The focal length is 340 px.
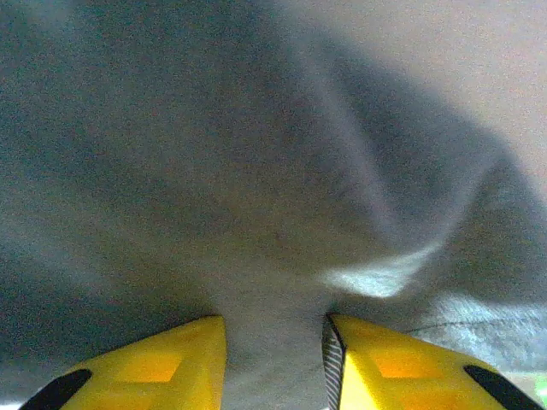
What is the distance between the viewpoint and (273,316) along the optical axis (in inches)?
3.48

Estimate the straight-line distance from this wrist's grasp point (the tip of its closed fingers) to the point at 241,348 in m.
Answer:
0.012

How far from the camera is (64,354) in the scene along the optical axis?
0.279 ft

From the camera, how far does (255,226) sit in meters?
0.068

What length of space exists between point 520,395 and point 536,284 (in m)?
0.040

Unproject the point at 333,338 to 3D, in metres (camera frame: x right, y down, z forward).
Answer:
(0.015, 0.031, 0.079)

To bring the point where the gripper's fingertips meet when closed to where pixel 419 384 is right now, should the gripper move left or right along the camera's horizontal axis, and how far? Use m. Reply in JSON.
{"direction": "right", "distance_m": 0.024}

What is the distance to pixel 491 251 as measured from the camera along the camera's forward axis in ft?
0.253

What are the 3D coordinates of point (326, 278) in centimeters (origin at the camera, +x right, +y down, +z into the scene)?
(1.4, 1.7, 7.9)

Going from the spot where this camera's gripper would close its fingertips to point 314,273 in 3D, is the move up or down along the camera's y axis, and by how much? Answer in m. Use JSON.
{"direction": "up", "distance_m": 0.019}

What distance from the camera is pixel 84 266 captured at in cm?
7.1

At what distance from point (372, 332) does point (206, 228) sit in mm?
45

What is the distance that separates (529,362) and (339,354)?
0.072 metres

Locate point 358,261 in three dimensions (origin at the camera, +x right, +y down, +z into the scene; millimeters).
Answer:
(20, 13, 76)

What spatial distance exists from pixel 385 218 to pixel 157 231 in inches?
1.82

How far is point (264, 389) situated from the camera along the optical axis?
4.28 inches

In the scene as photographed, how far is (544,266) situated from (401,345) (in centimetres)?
4.2

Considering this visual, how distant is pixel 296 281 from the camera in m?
0.079

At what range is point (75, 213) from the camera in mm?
62

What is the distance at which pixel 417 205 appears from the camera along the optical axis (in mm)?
69

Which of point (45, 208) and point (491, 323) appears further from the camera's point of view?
point (491, 323)

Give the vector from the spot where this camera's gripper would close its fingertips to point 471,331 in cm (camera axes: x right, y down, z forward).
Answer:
(5.6, 0.1, 0.3)

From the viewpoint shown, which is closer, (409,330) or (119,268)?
(119,268)

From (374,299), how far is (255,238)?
0.037 m

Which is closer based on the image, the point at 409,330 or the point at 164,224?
the point at 164,224
